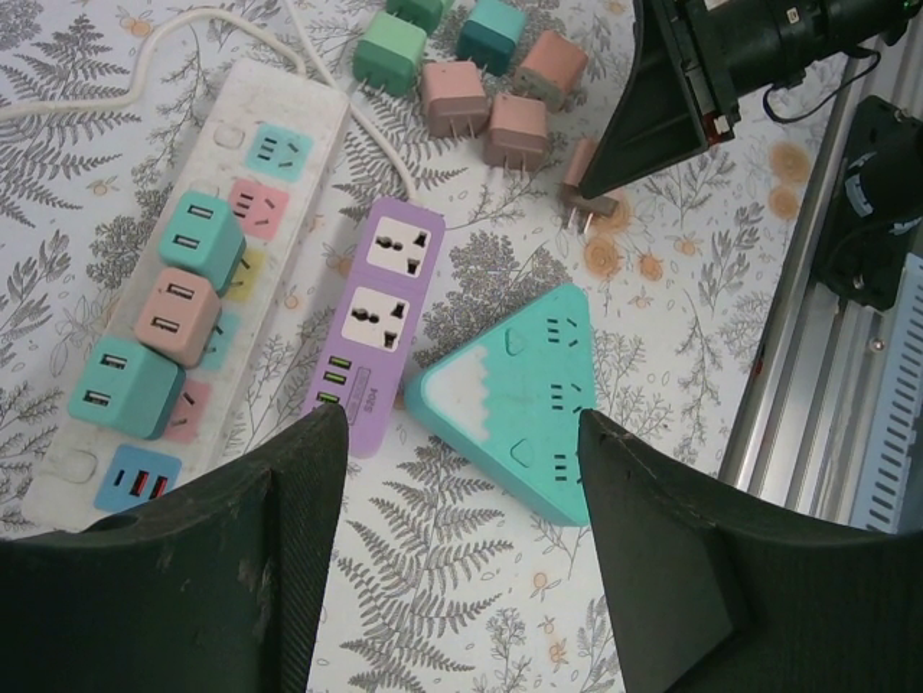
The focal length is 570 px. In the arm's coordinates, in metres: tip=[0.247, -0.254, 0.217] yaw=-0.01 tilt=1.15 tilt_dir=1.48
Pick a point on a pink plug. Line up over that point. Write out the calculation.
Pink plug: pixel (178, 318)
Where the gripper would land: (405, 469)
Error right in the picture ≈ -0.118 m
Error up in the picture ≈ 0.065 m
Picture right, in the arm's axes = (cos(yaw), sin(yaw)) = (cos(-0.01), sin(-0.01)) = (1.000, -0.010)
Picture up, in the arm's axes = (-sin(yaw), cos(yaw)) = (0.010, 1.000)
Move = error right × picture right + error up × picture up = -0.118 × (1.000, -0.010) + 0.065 × (0.010, 1.000) = (-0.117, 0.066) m
Target = tip + move = (0.247, -0.254) + (-0.117, 0.066) = (0.130, -0.188) m
Length of the move = √((-0.117)² + 0.066²) = 0.134 m
Lined up before the move (within 0.02 m)? 0.134 ≥ 0.02, so no
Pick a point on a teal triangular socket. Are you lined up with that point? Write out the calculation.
Teal triangular socket: pixel (505, 397)
Where the gripper would land: (405, 469)
Error right in the picture ≈ 0.055 m
Error up in the picture ≈ 0.040 m
Picture right, in the arm's axes = (cos(yaw), sin(yaw)) = (cos(-0.01), sin(-0.01)) = (1.000, -0.010)
Picture up, in the arm's axes = (-sin(yaw), cos(yaw)) = (0.010, 1.000)
Move = error right × picture right + error up × picture up = 0.055 × (1.000, -0.010) + 0.040 × (0.010, 1.000) = (0.055, 0.039) m
Target = tip + move = (0.247, -0.254) + (0.055, 0.039) = (0.302, -0.215) m
Length of the move = √(0.055² + 0.039²) = 0.067 m
Lined up (within 0.02 m)? 0.067 ≥ 0.02, so no
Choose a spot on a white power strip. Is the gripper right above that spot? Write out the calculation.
White power strip: pixel (267, 107)
Where the gripper would land: (405, 469)
Error right in the picture ≈ -0.097 m
Error up in the picture ≈ 0.223 m
Picture right, in the arm's axes = (cos(yaw), sin(yaw)) = (cos(-0.01), sin(-0.01)) = (1.000, -0.010)
Picture up, in the arm's axes = (-sin(yaw), cos(yaw)) = (0.010, 1.000)
Move = error right × picture right + error up × picture up = -0.097 × (1.000, -0.010) + 0.223 × (0.010, 1.000) = (-0.095, 0.224) m
Target = tip + move = (0.247, -0.254) + (-0.095, 0.224) = (0.152, -0.030) m
Length of the move = √((-0.095)² + 0.224²) = 0.243 m
Lined up (within 0.02 m)? 0.243 ≥ 0.02, so no
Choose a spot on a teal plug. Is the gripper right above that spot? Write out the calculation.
Teal plug: pixel (204, 244)
Where the gripper would land: (405, 469)
Error right in the picture ≈ -0.110 m
Error up in the picture ≈ 0.104 m
Picture right, in the arm's axes = (cos(yaw), sin(yaw)) = (cos(-0.01), sin(-0.01)) = (1.000, -0.010)
Picture up, in the arm's axes = (-sin(yaw), cos(yaw)) = (0.010, 1.000)
Move = error right × picture right + error up × picture up = -0.110 × (1.000, -0.010) + 0.104 × (0.010, 1.000) = (-0.109, 0.105) m
Target = tip + move = (0.247, -0.254) + (-0.109, 0.105) = (0.138, -0.149) m
Length of the move = √((-0.109)² + 0.105²) = 0.151 m
Lined up (within 0.02 m)? 0.151 ≥ 0.02, so no
